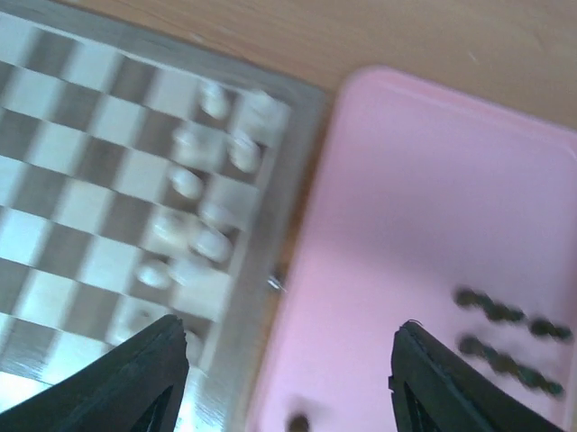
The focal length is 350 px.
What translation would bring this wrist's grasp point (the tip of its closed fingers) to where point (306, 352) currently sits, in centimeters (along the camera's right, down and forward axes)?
(1.1, 6.3, 15.4)

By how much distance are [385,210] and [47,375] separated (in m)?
0.249

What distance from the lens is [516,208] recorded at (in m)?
0.283

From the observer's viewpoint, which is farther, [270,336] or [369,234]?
[369,234]

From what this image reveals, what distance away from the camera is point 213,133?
0.244 metres

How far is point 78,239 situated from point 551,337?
13.20 inches

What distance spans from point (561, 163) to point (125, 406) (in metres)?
0.354

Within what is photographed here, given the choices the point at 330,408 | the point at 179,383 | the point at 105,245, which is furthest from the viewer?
the point at 330,408

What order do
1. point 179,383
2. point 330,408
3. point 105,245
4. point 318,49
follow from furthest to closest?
point 318,49
point 330,408
point 105,245
point 179,383

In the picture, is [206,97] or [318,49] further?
[318,49]

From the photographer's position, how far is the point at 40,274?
218mm

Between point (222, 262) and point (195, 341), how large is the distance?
5.3cm

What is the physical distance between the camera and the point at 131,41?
0.247m

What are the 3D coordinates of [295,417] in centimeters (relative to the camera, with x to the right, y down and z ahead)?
(0.4, 13.9, 24.2)

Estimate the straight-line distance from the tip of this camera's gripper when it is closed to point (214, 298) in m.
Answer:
0.144

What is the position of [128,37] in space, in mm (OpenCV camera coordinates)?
(-114, -126, 247)

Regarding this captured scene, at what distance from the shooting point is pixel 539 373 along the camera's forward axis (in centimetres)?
25.4

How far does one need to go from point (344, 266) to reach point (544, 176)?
187 millimetres

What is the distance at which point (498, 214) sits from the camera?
0.920ft

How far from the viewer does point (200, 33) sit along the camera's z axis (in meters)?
0.277

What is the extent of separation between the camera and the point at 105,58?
24.3 centimetres

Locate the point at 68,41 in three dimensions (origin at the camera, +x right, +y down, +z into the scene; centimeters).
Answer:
(-15.3, -12.1, 24.2)

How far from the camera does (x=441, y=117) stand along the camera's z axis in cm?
28.7

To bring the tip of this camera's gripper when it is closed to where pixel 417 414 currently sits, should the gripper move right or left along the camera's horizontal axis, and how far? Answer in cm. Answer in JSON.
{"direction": "right", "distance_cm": 2.8}

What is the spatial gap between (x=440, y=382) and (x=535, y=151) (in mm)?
301

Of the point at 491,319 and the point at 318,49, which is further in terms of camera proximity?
the point at 318,49

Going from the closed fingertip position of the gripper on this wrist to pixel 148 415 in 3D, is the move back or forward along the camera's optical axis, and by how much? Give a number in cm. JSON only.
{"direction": "back", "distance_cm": 1.8}
